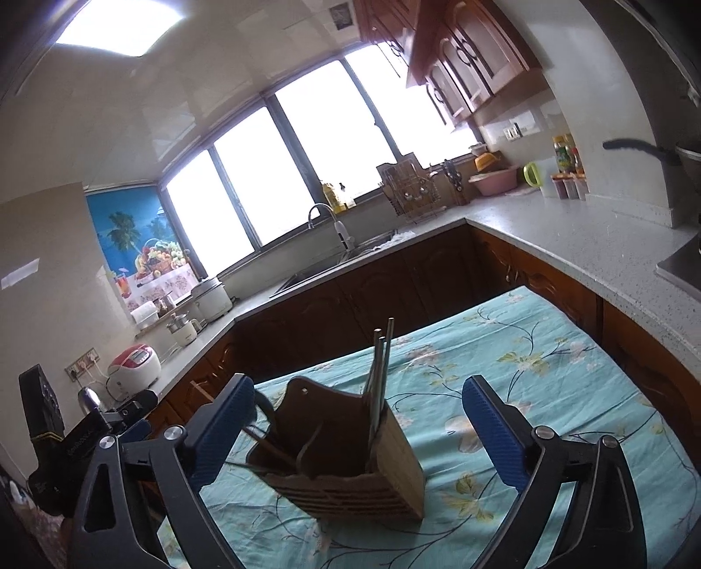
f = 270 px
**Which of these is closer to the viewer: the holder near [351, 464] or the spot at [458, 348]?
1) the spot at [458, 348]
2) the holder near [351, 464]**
2

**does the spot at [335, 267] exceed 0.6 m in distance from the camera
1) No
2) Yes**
2

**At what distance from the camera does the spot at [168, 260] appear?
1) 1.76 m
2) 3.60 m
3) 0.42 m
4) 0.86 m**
1

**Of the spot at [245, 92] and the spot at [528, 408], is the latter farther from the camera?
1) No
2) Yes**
1

